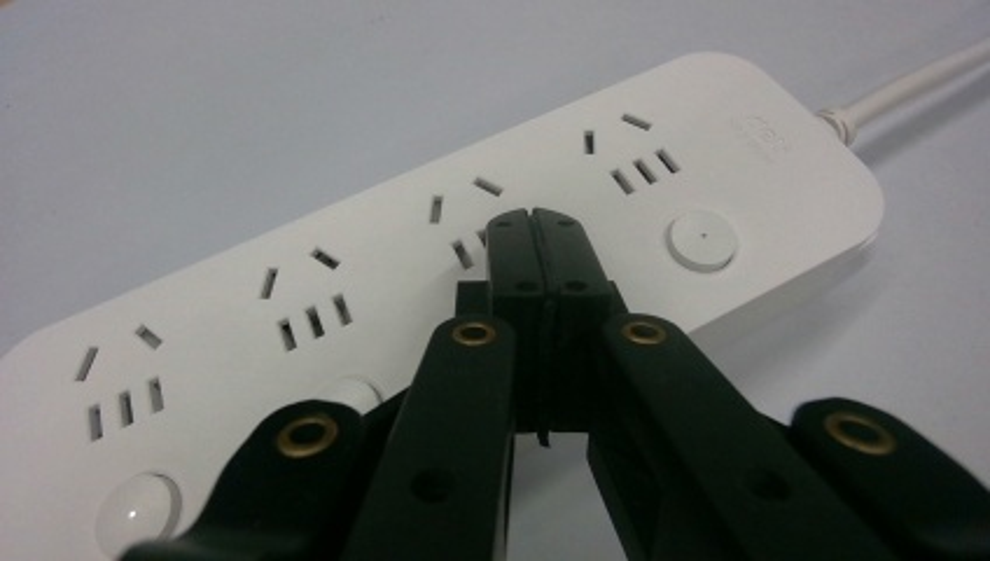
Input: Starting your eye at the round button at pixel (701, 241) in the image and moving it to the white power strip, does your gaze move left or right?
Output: Left.
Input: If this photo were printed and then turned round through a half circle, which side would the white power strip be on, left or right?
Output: Right.
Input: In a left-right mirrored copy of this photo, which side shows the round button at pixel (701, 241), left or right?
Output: Left.
